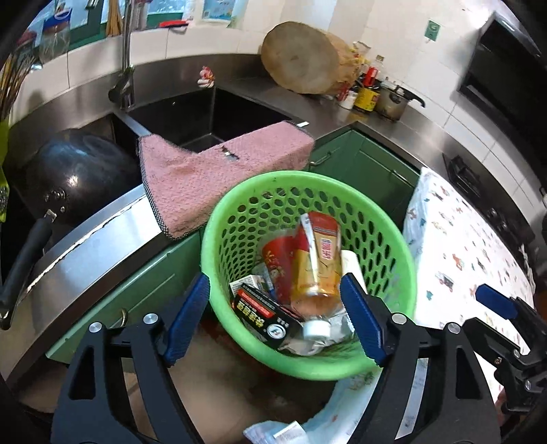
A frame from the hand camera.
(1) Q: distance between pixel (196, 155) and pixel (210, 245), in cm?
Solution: About 17.7 cm apart.
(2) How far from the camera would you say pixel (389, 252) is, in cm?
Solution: Its depth is about 27.8 cm.
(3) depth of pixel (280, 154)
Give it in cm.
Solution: I'd say 37.7 cm.
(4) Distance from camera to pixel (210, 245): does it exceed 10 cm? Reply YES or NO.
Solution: YES
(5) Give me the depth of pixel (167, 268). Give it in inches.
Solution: Roughly 11.0 in.
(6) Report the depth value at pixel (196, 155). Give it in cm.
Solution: 30.6 cm, roughly.
